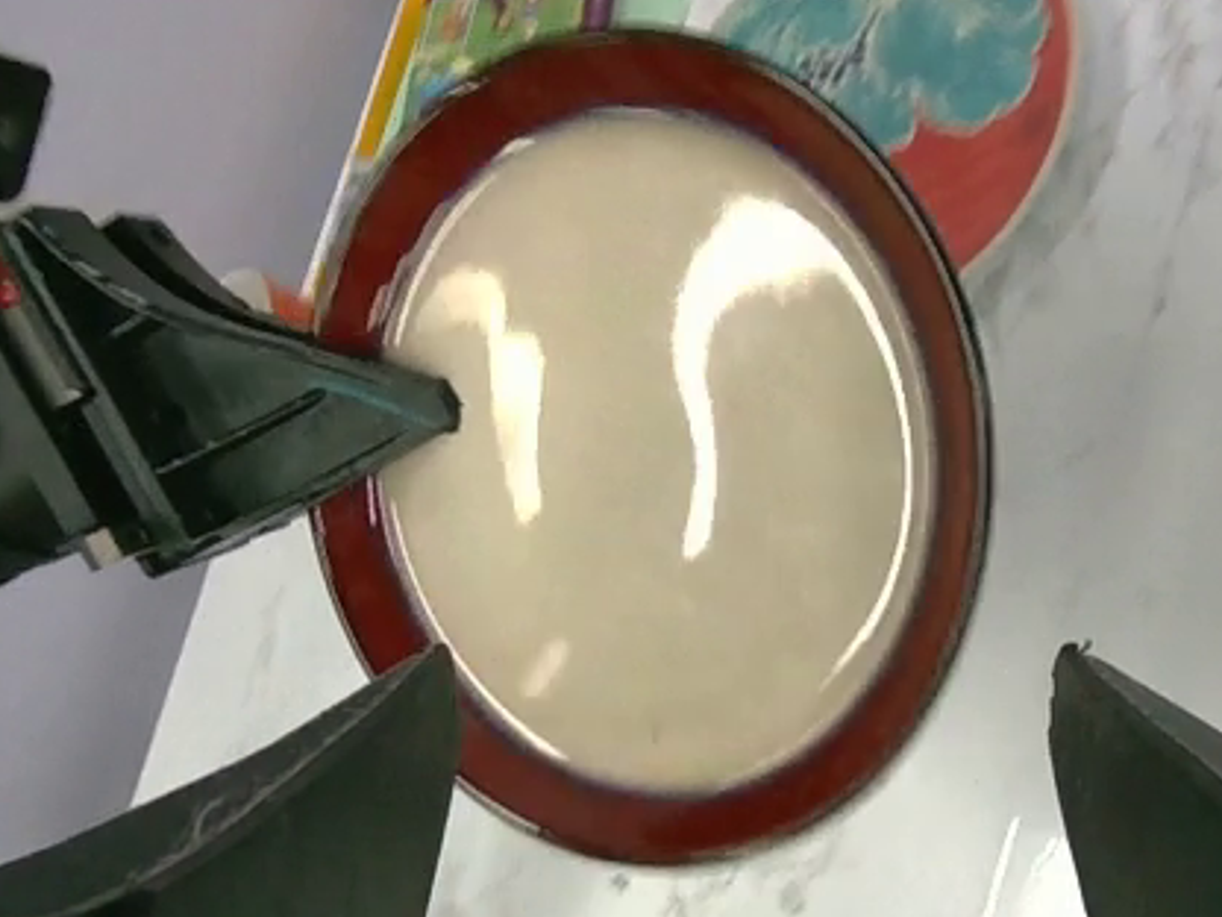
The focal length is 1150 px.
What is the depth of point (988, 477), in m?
0.24
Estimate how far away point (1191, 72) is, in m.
0.45
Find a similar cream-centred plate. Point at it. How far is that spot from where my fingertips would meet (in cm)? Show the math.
Where the fingertips would meet: pixel (752, 683), depth ≈ 14.9 cm
Similar cream-centred plate: pixel (685, 548), depth ≈ 29.8 cm
Forward = object depth - fingertip depth = 29.8 - 14.9 = 14.9 cm
Right of the fingertips ≈ -1.9 cm
Down from the fingertips ≈ -1.4 cm
Distance = sqrt(forward^2 + right^2 + down^2) = sqrt(14.9^2 + (-1.9)^2 + (-1.4)^2) = 15.1 cm
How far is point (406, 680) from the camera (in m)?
0.13
